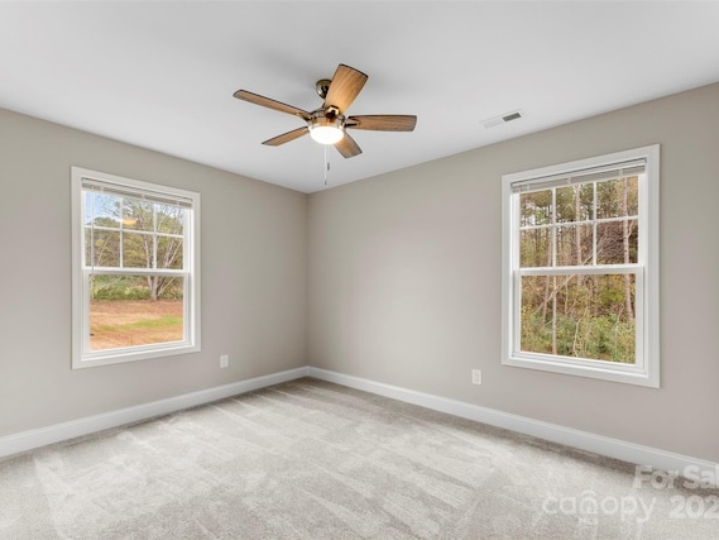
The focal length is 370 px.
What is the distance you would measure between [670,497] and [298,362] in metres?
3.71

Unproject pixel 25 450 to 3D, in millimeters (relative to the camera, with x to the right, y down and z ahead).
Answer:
(-2403, 1303, 2676)

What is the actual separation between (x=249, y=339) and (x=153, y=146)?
219 centimetres

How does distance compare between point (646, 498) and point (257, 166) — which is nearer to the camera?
point (646, 498)

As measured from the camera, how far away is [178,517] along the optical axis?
6.46ft

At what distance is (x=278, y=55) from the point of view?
2.03 m

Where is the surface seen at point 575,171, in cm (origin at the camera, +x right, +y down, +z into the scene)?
(166, -76, 283)

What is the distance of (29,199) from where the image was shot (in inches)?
108

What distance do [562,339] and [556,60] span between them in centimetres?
205

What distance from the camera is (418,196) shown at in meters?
3.79

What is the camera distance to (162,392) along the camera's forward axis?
3.47m

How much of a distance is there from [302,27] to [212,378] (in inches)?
132

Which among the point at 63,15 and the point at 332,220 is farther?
the point at 332,220

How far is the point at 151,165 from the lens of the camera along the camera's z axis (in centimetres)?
343

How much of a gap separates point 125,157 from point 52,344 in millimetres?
1643

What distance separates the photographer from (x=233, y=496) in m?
2.16

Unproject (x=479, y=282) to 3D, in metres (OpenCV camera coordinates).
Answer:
(1.09, 0.11, 3.33)

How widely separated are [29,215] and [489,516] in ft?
12.0

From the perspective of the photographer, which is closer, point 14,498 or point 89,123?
point 14,498

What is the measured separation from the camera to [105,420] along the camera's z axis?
3077 millimetres

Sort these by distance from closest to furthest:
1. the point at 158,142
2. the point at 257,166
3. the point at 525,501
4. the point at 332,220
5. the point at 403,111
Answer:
the point at 525,501 < the point at 403,111 < the point at 158,142 < the point at 257,166 < the point at 332,220

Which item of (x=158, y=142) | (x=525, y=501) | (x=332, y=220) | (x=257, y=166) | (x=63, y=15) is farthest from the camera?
(x=332, y=220)

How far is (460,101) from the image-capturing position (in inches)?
99.3
